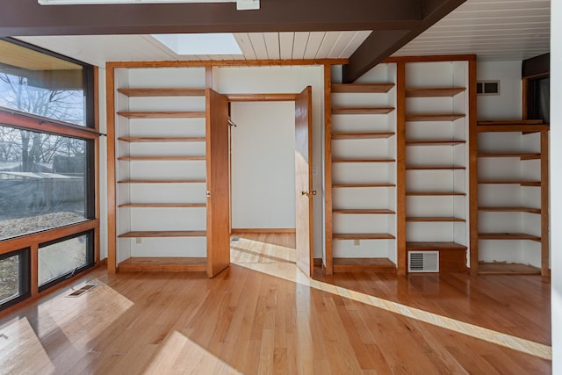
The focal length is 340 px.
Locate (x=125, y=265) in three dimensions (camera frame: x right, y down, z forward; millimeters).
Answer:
(-1856, 931, 4004)

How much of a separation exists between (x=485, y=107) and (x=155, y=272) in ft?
14.5

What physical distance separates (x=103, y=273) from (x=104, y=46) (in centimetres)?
252

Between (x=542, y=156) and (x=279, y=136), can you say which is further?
(x=279, y=136)

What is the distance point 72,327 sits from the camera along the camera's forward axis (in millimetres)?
2551

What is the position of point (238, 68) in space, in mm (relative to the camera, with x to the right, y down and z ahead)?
(-532, -1482, 4203)

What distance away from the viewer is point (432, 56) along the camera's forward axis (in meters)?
3.84

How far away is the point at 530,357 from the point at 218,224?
303cm

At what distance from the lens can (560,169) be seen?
1.20 metres

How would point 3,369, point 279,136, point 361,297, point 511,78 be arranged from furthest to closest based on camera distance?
1. point 279,136
2. point 511,78
3. point 361,297
4. point 3,369

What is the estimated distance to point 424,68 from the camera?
4023mm

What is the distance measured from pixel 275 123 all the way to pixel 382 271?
3.87 m

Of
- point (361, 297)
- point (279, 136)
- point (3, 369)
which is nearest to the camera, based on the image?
point (3, 369)

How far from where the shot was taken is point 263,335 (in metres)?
2.41

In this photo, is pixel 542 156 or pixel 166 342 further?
pixel 542 156

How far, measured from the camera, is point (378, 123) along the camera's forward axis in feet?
13.5

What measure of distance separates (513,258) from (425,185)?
1.38m

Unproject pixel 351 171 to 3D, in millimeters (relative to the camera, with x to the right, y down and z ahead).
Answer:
(875, -196, 4160)

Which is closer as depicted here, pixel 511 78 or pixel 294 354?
pixel 294 354

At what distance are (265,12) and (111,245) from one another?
3.12m

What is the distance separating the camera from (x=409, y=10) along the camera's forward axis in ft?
7.47

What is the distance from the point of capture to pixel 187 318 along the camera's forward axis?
270 centimetres

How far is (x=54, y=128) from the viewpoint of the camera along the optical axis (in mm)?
3355
